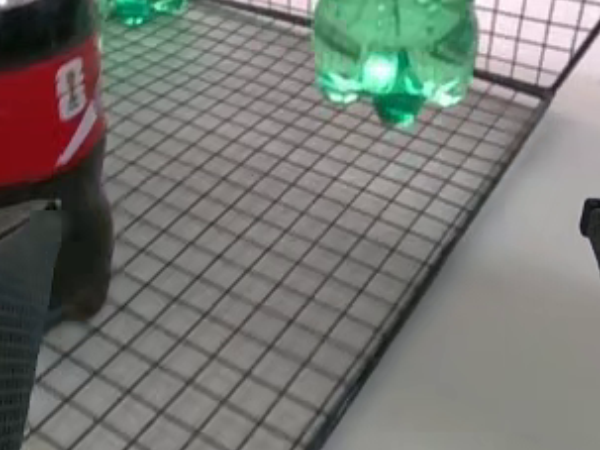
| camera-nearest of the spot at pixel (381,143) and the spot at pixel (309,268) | spot at pixel (309,268) |
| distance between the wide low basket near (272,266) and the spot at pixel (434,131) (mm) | 119 |
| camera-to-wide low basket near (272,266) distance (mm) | 280 |
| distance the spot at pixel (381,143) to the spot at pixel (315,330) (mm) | 117 |
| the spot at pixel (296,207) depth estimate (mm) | 308 |
